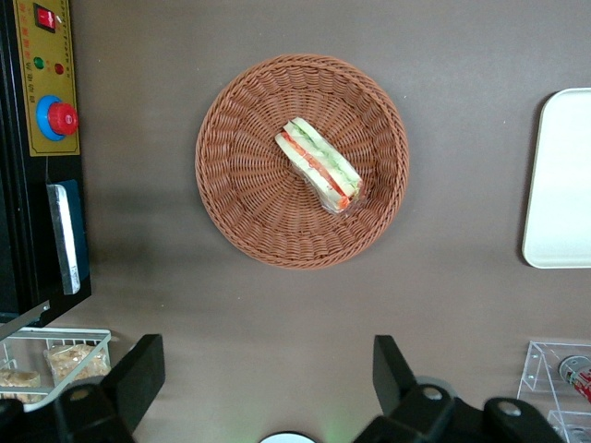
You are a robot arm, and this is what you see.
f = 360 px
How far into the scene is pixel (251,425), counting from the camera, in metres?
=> 0.676 metres.
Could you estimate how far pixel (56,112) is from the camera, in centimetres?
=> 46.4 centimetres.
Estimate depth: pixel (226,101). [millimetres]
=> 485 millimetres.
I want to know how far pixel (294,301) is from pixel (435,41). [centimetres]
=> 44.5 centimetres.
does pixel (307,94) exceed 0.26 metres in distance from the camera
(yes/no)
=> Yes.
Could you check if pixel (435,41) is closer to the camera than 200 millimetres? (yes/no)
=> No.
